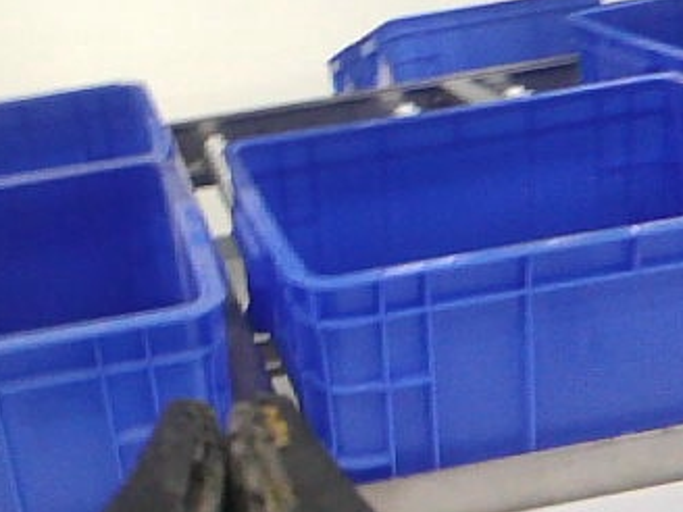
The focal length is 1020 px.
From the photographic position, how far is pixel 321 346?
0.612 metres

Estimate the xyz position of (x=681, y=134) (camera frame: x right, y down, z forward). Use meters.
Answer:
(0.289, -0.105, 0.923)

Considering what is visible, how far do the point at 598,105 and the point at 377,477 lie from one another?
0.418 metres

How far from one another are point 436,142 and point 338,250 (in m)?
0.123

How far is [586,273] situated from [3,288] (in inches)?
18.75

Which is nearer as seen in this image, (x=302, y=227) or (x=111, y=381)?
(x=111, y=381)

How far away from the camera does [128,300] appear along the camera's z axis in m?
0.868

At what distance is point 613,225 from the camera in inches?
37.34

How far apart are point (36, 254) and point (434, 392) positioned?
0.379m

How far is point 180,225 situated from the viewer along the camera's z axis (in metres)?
0.696

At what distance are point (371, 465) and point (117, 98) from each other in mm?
577

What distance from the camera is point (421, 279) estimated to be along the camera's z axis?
23.90 inches

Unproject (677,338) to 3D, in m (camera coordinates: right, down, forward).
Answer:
(0.206, 0.050, 0.668)

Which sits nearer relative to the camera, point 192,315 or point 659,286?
point 192,315

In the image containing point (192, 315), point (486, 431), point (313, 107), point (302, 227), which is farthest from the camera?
point (313, 107)

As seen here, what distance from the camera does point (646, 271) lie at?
25.36 inches

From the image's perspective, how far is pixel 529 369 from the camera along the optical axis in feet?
2.133

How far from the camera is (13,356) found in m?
0.559

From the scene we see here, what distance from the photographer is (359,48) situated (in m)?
1.920

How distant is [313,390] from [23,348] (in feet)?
0.612

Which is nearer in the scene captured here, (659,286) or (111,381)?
(111,381)

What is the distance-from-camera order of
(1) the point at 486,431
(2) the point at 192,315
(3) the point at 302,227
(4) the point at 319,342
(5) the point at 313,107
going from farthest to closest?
1. (5) the point at 313,107
2. (3) the point at 302,227
3. (1) the point at 486,431
4. (4) the point at 319,342
5. (2) the point at 192,315

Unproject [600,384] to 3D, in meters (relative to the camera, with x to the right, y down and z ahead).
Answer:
(0.160, 0.080, 0.668)
